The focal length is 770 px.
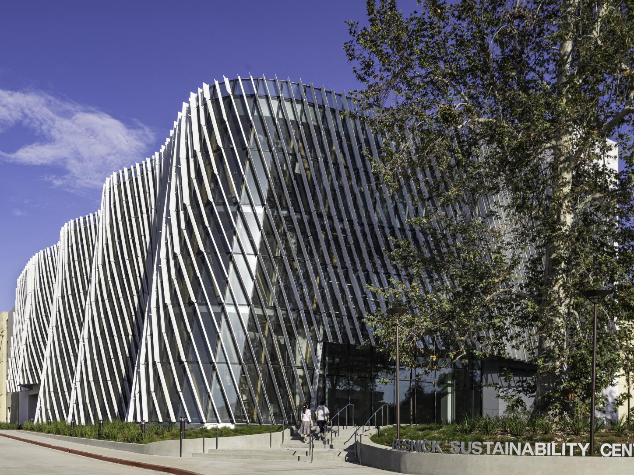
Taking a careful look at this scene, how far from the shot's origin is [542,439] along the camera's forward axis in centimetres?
1927

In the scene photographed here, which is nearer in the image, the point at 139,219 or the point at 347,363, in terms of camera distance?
the point at 347,363

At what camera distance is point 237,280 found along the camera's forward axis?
35627mm

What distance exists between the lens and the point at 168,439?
2988cm

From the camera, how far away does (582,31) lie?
2131 cm

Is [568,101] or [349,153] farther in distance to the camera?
[349,153]

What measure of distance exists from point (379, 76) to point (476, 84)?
117 inches

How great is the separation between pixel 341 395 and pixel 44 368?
29.0m

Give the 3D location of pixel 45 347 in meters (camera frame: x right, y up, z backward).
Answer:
(-21.65, -8.82, -61.97)

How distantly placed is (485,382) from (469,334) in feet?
62.3

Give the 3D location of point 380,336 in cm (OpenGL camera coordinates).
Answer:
(199, -312, -2429)

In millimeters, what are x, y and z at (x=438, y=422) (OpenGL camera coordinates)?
(6096, -9279, -38704)

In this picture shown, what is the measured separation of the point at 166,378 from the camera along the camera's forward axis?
3576 cm

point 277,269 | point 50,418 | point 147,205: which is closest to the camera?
point 277,269

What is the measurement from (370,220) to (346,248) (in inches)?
85.7

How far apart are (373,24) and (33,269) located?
5351 cm

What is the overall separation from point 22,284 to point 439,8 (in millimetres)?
62466

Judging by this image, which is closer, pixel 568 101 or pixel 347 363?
pixel 568 101

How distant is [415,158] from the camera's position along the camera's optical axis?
2599 cm

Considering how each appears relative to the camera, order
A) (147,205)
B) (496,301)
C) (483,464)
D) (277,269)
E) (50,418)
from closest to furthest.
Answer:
(483,464) < (496,301) < (277,269) < (147,205) < (50,418)

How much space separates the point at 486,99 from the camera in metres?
23.4

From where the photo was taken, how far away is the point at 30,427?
5203 cm

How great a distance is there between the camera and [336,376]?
36.8 meters
